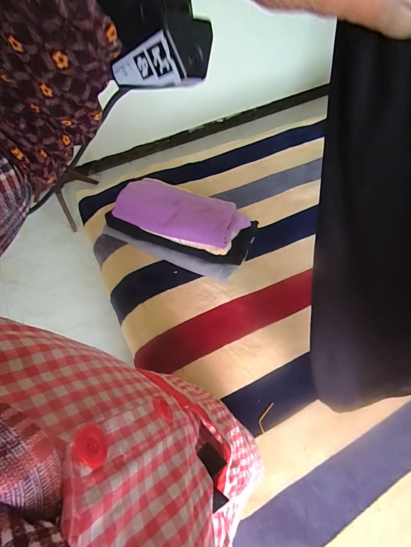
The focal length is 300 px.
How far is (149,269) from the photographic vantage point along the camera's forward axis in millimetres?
1003

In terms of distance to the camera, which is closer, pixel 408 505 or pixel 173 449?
pixel 173 449

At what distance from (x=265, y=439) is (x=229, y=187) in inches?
35.34

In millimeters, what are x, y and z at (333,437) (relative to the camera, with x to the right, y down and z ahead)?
(314, 405, 730)

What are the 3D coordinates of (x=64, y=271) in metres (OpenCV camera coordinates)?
(-0.722, -0.005, 1.515)

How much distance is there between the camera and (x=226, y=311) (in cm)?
91.8

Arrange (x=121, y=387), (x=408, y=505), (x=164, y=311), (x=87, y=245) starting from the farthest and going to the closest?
(x=87, y=245), (x=164, y=311), (x=408, y=505), (x=121, y=387)

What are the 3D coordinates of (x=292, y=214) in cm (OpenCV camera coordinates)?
(31.6, -21.3, 111.3)

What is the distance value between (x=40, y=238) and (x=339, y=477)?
5.276 feet

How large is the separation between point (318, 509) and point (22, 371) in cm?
76.3

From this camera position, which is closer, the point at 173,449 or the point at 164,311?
the point at 173,449

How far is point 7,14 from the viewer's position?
0.166m

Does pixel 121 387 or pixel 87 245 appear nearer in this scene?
pixel 121 387

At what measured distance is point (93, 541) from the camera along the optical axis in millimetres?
149

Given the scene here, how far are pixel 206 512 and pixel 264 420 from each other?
586 mm

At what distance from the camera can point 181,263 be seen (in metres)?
0.978

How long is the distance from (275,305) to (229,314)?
0.493ft

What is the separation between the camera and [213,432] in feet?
1.240

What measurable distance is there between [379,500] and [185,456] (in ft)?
2.282

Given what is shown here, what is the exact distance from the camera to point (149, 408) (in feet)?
0.792

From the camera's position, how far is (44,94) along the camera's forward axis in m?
0.212

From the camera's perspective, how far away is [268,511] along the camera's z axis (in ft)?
2.169

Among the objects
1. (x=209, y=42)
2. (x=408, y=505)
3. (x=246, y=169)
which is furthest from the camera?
(x=246, y=169)
